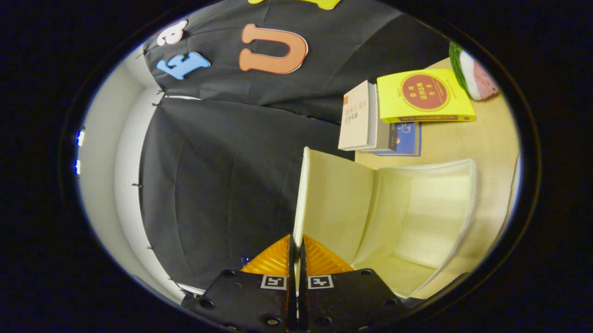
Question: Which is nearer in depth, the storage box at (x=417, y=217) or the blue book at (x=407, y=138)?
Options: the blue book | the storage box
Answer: the storage box

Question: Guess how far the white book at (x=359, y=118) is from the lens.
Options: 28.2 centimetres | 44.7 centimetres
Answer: 44.7 centimetres

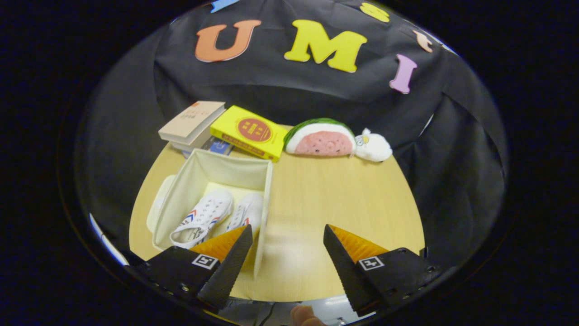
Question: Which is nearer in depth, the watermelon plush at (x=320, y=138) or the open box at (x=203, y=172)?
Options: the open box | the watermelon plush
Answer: the open box

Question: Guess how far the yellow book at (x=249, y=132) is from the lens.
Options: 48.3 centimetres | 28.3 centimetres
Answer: 48.3 centimetres

